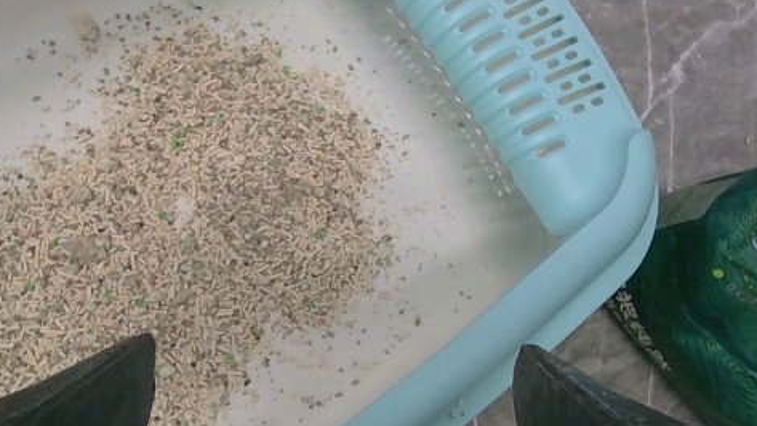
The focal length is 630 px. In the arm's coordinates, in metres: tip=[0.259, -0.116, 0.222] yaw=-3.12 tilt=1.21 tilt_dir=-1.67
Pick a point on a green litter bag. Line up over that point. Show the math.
Green litter bag: pixel (746, 303)
Where the gripper would land: (234, 421)
Error right in the picture ≈ 0.246 m
Error up in the picture ≈ 0.060 m
Picture right, in the arm's axes = (cos(yaw), sin(yaw)) = (cos(-3.12), sin(-3.12)) = (-1.000, -0.022)
Picture up, in the arm's axes = (-sin(yaw), cos(yaw)) = (0.022, -1.000)
Move = error right · picture right + error up · picture up = 0.246 · (-1.000, -0.022) + 0.060 · (0.022, -1.000) = (-0.245, -0.065) m
Target = tip + move = (0.259, -0.116) + (-0.245, -0.065) = (0.014, -0.181) m
Length of the move = √((-0.245)² + (-0.065)²) = 0.253 m
Lined up to begin with (within 0.02 m)? 0.253 ≥ 0.02, so no
